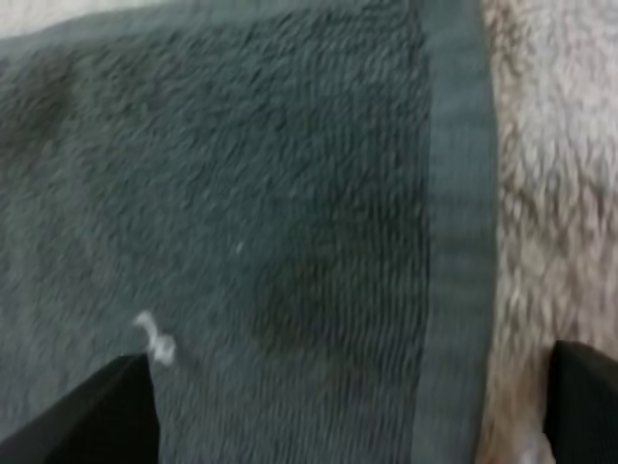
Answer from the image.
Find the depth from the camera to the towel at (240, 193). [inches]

5.5 in

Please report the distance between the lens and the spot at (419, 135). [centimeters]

11.9 cm

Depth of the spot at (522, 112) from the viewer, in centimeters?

10.8 cm

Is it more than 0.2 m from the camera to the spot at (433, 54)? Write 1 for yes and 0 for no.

0

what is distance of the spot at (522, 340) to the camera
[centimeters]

11.4 cm

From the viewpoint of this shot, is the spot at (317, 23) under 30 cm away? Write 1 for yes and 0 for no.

1

